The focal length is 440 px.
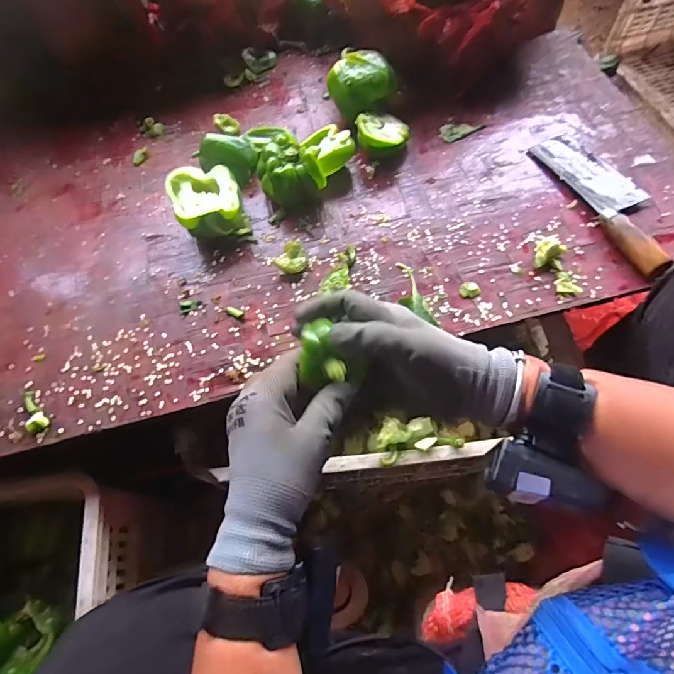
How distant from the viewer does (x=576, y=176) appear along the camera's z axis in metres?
0.583

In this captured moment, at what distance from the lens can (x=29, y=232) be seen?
0.587 metres

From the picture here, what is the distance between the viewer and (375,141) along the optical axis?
0.578 metres

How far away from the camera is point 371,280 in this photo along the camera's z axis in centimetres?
53.3

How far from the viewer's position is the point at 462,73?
0.613 metres

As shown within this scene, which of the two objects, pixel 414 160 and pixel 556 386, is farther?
pixel 414 160

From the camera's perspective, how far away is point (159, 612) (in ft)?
1.084

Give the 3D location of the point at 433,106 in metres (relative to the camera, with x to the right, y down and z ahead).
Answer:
(0.147, -0.350, 0.666)

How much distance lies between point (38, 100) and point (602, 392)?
2.684 feet

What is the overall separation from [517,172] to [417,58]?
8.93 inches

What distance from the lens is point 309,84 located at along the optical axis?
2.304 ft

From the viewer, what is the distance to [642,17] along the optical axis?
1.140m

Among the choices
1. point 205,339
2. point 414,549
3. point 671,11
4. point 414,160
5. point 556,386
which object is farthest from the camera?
point 671,11

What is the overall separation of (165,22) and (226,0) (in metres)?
0.094

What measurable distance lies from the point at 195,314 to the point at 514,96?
22.63 inches

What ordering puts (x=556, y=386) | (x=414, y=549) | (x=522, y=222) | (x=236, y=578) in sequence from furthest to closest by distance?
(x=414, y=549), (x=522, y=222), (x=556, y=386), (x=236, y=578)

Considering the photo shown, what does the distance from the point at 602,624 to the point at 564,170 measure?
537 millimetres

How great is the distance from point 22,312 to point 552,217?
0.669 metres

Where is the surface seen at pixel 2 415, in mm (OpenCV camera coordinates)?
(-363, 85, 476)

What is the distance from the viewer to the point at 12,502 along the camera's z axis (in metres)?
0.532

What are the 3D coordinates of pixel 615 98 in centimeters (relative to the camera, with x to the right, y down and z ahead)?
(41.4, -35.5, 65.2)

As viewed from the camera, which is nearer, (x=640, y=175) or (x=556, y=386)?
(x=556, y=386)

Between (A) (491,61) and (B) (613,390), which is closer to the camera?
(B) (613,390)
